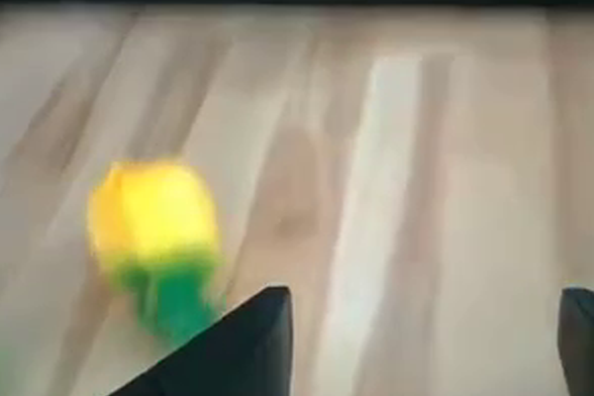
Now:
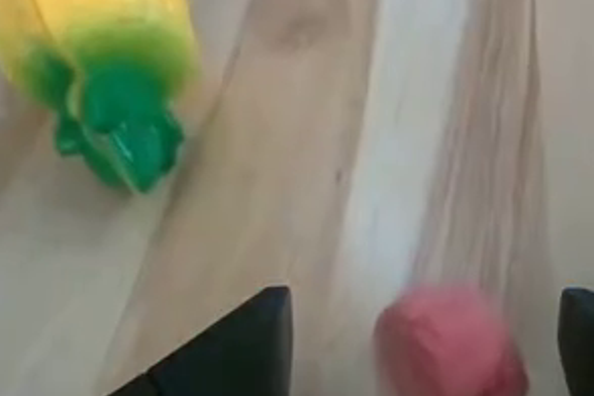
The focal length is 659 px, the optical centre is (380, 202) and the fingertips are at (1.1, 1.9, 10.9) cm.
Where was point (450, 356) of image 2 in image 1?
out of view
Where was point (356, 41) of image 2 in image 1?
[325, 239]
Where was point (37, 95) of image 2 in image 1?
[123, 284]
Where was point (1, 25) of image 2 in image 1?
[104, 241]
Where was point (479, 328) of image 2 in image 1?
out of view
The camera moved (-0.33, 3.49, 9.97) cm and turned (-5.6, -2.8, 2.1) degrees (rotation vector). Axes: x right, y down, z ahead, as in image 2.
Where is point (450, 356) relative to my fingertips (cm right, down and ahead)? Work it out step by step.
Same point in image 1: out of view, so can't triangulate
Estimated depth: about 10.2 cm
Right of the camera = (x - centre x) * depth / focal length = (450 - 380) * 10.2 / 659 = 1.1 cm
Down from the camera = (y - centre y) * depth / focal length = (356 - 202) * 10.2 / 659 = 2.4 cm
From the fingertips = (right, down, depth) - fingertips = (1.1, 2.4, 10.2) - (1.1, 1.9, 10.9) = (0.0, 0.5, -0.7) cm
If I closed now, would that point be between the fingertips? yes
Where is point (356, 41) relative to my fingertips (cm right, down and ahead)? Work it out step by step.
Same point in image 1: (325, 239)
Lens distortion: small
Without the rotation = (325, 239) rotated by (5.6, 2.8, -2.1) degrees = (358, 176)
Disparity in y = 176 - 41 = 135 px
Pixels from centre = 176 - 202 = -26 px
Depth = (focal length * move down - pixels from centre * move ahead) / disparity = (659 * 3.49 - (-26) * 9.97) / 135 = (2299.91 - (-259.22)) / 135 = 2559.13 / 135 = 19.0 cm
Right of the camera = (x - centre x) * depth / focal length = (356 - 380) * 19.0 / 659 = -0.7 cm
Down from the camera = (y - centre y) * depth / focal length = (41 - 202) * 19.0 / 659 = -4.6 cm
From the fingertips = (right, down, depth) - fingertips = (-0.7, -4.6, 19.0) - (1.1, 1.9, 10.9) = (-1.8, -6.5, 8.1) cm
If I closed now, would that point be between the fingertips? no
